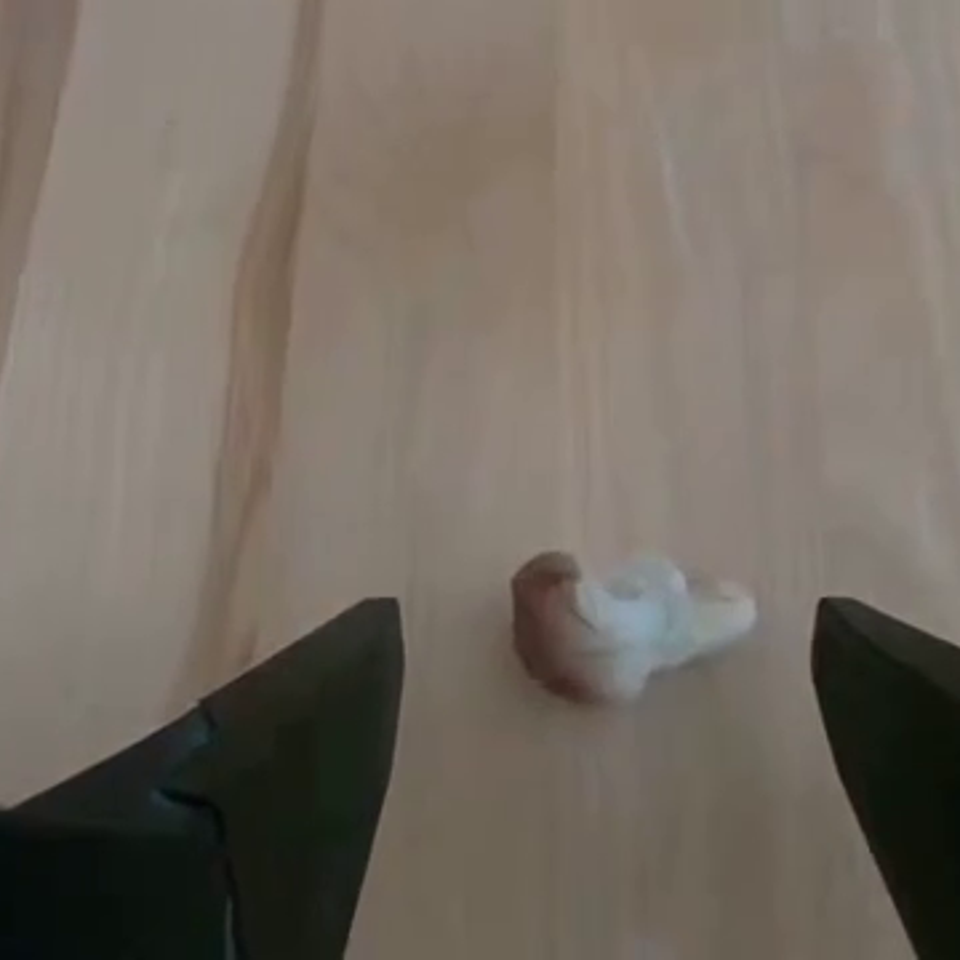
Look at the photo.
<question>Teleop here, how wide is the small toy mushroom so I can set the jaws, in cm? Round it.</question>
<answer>2 centimeters.</answer>
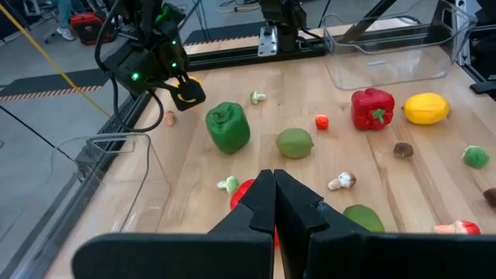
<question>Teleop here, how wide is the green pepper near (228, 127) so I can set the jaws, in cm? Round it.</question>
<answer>7 centimeters.</answer>
